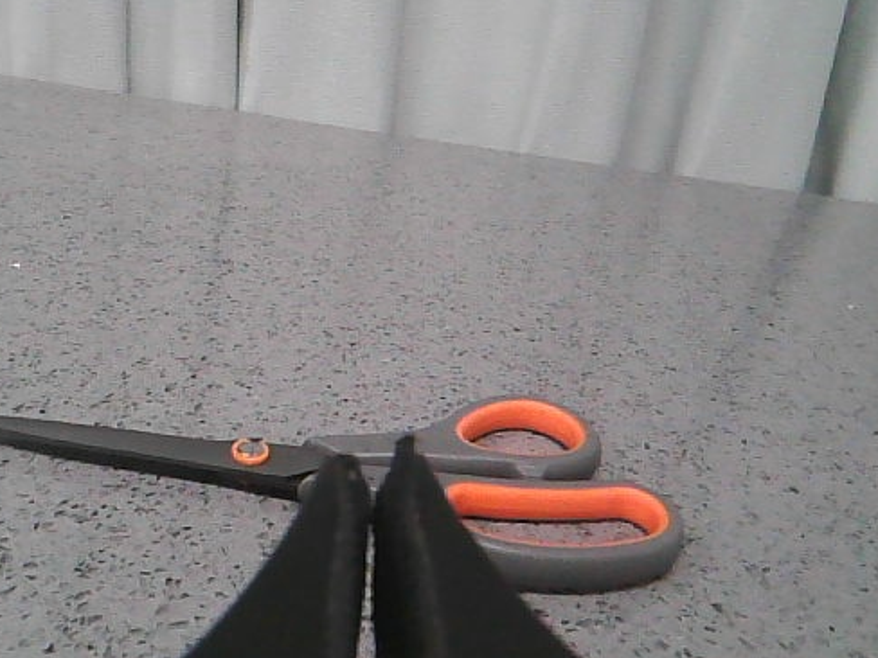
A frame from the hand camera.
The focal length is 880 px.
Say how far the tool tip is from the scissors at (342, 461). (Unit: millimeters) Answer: 12 millimeters.
